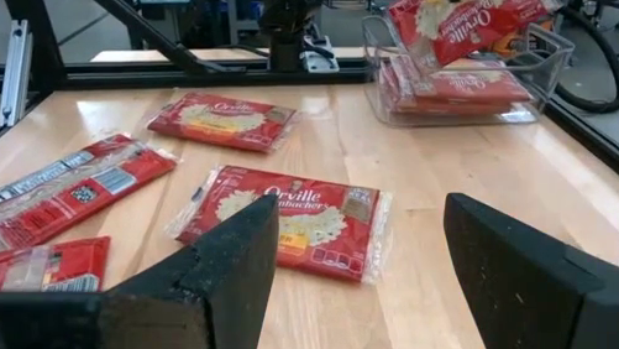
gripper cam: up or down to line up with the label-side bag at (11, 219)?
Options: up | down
down

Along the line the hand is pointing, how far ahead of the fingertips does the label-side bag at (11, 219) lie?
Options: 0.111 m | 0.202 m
0.202 m

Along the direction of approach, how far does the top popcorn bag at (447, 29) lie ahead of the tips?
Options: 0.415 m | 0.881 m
0.415 m

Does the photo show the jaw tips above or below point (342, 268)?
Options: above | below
above

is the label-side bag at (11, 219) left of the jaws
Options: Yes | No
Yes

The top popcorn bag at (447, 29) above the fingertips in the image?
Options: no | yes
yes

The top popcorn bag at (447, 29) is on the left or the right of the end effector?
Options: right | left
right

